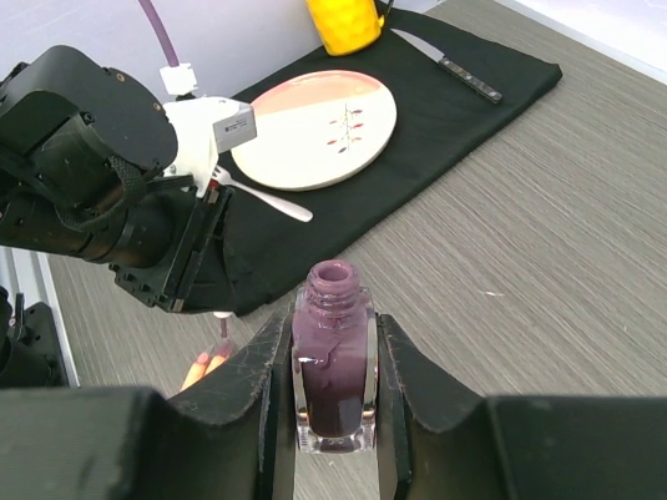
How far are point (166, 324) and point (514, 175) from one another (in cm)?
39.4

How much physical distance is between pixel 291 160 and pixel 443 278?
0.24m

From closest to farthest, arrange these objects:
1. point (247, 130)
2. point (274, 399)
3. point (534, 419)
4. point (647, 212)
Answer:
point (534, 419) < point (274, 399) < point (247, 130) < point (647, 212)

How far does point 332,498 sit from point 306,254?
0.23 m

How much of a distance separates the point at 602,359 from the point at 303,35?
595 mm

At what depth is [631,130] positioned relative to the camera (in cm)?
50.7

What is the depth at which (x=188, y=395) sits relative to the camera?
8.3cm

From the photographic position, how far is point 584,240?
446mm

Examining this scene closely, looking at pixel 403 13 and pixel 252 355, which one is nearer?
pixel 252 355

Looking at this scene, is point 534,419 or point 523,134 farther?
point 523,134

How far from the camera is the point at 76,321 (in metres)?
0.53

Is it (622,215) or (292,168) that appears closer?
(622,215)

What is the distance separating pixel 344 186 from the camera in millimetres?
545

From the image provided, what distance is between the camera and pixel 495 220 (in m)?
0.48

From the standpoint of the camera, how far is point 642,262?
419 millimetres

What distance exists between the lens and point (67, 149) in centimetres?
22.9

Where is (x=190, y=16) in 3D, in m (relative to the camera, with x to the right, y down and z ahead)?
(-0.184, -0.299, 0.638)

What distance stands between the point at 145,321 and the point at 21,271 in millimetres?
207

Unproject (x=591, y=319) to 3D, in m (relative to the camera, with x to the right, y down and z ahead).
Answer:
(0.217, 0.059, 0.401)

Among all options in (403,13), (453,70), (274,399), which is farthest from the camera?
(403,13)

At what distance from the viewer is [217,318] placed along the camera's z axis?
1.615ft

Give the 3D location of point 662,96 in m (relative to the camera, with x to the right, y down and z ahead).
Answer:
(0.361, -0.168, 0.525)

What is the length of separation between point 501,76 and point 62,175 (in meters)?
0.51
